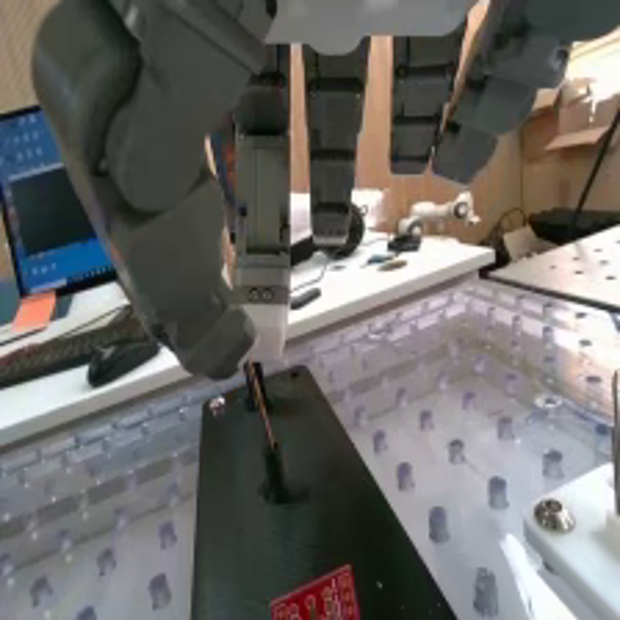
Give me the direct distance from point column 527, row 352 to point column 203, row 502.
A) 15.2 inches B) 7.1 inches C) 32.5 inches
B) 7.1 inches
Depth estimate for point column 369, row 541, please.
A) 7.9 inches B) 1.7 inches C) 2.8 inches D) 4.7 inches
D) 4.7 inches
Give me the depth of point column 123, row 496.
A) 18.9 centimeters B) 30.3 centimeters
A) 18.9 centimeters
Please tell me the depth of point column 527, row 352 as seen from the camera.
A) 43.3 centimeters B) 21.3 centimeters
B) 21.3 centimeters
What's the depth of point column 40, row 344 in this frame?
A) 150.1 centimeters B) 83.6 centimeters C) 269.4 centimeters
B) 83.6 centimeters
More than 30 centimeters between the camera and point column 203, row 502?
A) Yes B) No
B) No
